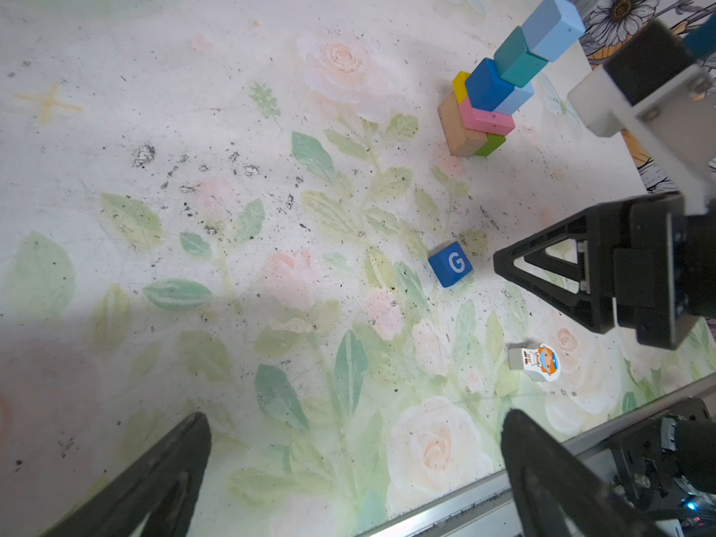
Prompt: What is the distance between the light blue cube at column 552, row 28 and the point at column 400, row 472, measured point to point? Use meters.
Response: 0.342

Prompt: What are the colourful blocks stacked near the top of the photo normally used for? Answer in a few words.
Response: Playing and building.

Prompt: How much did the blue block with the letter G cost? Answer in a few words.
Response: Can't tell from the photo.

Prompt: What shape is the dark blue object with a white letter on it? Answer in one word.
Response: Cube

